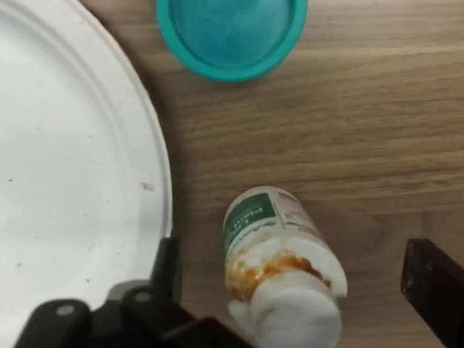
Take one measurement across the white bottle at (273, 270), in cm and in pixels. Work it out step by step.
True size: about 4.0 cm
Opposite edges: (225, 275), (340, 265)
Size in the image = sqrt((340 - 225)^2 + (275 - 265)^2) = 115 px
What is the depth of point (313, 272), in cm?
14.6
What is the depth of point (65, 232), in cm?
22.7
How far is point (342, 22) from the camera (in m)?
0.202
